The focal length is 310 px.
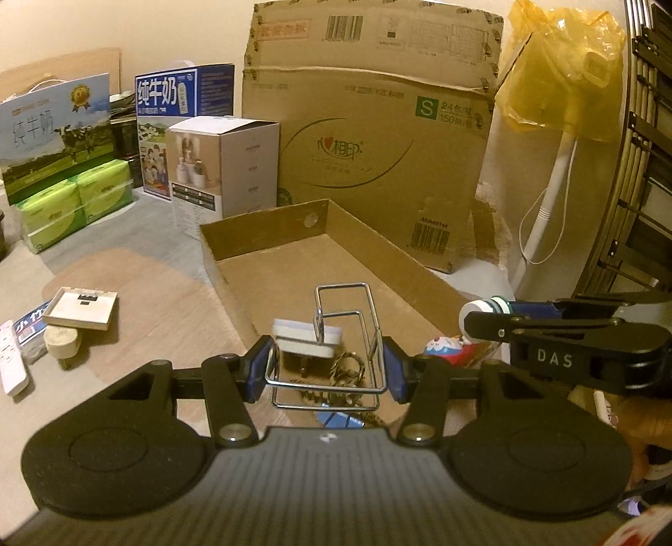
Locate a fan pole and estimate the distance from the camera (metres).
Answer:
(550,197), 0.696 metres

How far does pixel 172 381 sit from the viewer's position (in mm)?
83

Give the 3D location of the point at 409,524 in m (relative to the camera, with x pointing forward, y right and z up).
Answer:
(0.036, 0.013, -0.041)

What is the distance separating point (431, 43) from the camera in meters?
0.317

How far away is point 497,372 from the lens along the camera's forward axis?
8.3 cm

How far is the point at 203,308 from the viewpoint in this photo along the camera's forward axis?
0.359 meters

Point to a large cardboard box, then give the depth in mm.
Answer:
[378, 138], 410 mm

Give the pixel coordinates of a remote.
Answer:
(11,366)

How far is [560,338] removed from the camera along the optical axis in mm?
115

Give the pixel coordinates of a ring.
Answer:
[347,370]

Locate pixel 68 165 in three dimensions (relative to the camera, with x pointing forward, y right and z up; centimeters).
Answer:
(44.7, -52.4, 20.3)

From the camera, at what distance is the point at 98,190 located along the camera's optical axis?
490 mm

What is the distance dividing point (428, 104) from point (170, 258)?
426mm

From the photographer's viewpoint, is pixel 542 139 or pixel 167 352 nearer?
pixel 167 352

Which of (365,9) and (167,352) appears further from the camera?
(365,9)

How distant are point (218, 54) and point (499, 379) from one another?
1.461m

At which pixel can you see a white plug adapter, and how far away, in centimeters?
[307, 336], 27.1 centimeters

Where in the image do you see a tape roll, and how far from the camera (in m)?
(63, 342), 0.233 m

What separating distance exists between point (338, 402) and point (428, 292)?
0.579 ft

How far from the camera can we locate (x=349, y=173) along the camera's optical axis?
45.6 cm

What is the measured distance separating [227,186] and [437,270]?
1.119 feet

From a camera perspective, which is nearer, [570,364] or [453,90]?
[570,364]

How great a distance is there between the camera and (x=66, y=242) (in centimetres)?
43.7
